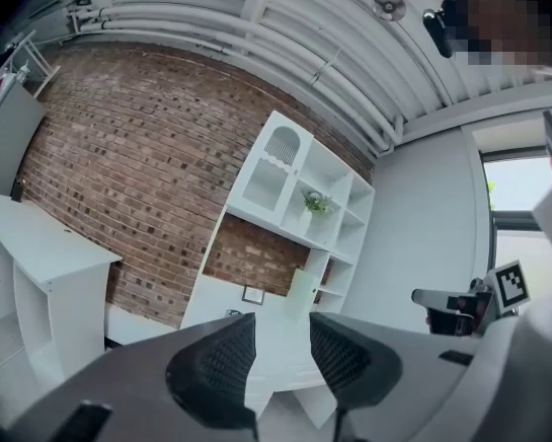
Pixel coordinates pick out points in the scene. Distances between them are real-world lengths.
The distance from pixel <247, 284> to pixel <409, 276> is 1.31 metres.
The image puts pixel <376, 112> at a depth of 1.11 metres.
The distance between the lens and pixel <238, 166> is 1.11 metres.
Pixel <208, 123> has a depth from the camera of 1.05 metres.
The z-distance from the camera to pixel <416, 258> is 0.96 metres.
